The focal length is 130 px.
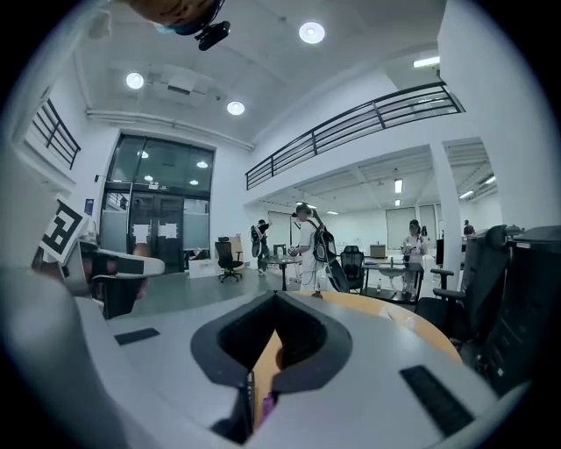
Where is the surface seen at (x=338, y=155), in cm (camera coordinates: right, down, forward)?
(115.0, -133.3, 216.4)

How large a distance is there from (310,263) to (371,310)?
1.05 meters

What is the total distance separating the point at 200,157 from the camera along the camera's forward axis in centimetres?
406.5

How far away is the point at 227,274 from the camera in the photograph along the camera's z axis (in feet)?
10.78

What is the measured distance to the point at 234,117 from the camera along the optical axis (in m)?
3.49

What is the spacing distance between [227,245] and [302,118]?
4113mm

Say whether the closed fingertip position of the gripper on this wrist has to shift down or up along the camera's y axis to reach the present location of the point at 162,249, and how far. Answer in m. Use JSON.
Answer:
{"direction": "down", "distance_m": 0.627}

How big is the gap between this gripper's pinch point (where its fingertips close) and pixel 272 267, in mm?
5218

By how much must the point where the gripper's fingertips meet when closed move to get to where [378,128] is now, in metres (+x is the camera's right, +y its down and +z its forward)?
(1.840, -1.842, 1.610)

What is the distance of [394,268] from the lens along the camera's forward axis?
5.089 feet

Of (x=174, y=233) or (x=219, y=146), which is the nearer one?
(x=174, y=233)

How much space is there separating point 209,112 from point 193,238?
409.0 centimetres

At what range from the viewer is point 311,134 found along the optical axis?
278.5 centimetres

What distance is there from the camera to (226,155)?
444.1cm

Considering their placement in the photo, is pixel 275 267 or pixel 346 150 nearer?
pixel 346 150

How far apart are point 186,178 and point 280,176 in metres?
3.18

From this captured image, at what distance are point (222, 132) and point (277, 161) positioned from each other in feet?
8.33

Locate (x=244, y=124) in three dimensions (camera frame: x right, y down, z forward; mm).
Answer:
(-1134, -3539, 3804)

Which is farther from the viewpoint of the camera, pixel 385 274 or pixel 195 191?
pixel 195 191

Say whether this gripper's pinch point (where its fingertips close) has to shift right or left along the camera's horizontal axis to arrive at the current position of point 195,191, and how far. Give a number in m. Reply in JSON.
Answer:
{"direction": "left", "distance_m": 2.729}

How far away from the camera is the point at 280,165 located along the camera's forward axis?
143.21 inches

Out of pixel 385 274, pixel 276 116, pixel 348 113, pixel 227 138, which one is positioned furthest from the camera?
pixel 227 138

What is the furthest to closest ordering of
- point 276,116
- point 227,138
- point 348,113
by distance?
point 227,138 → point 276,116 → point 348,113

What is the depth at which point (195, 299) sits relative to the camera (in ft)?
6.65

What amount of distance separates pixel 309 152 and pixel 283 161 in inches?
40.73

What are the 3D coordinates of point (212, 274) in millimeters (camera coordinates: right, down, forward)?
(-1880, 1397, 3512)

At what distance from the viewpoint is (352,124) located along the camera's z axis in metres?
2.01
